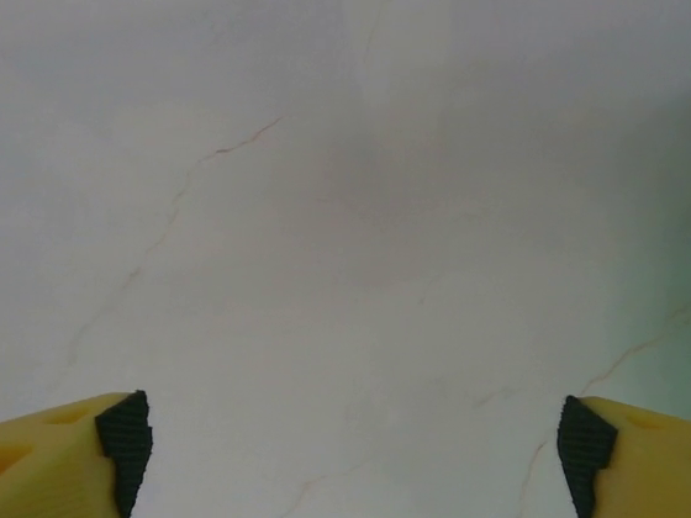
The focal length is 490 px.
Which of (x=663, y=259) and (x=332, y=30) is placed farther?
(x=332, y=30)

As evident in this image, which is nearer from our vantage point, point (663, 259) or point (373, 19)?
point (663, 259)

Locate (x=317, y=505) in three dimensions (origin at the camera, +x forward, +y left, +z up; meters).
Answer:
(0.255, 0.014, -0.128)

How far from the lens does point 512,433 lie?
0.819ft

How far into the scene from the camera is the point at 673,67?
0.289 meters

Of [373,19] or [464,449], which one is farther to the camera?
[373,19]

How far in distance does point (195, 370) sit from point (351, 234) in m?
0.121

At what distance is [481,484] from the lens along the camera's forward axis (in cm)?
24.6

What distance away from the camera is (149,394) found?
0.934 feet

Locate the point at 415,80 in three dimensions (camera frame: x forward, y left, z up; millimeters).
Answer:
(314, -46, 117)

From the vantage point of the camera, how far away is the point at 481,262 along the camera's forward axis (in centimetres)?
27.5

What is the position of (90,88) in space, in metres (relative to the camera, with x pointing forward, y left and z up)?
(0.354, 0.189, 0.127)

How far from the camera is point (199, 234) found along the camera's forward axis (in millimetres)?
308

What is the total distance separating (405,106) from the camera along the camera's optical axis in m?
0.310

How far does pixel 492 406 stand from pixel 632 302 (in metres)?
0.093

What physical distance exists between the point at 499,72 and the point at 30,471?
316 millimetres

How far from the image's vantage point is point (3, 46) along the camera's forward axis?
380 millimetres

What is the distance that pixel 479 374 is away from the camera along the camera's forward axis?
0.852ft

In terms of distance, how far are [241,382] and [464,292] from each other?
0.448ft

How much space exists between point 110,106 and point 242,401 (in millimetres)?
232
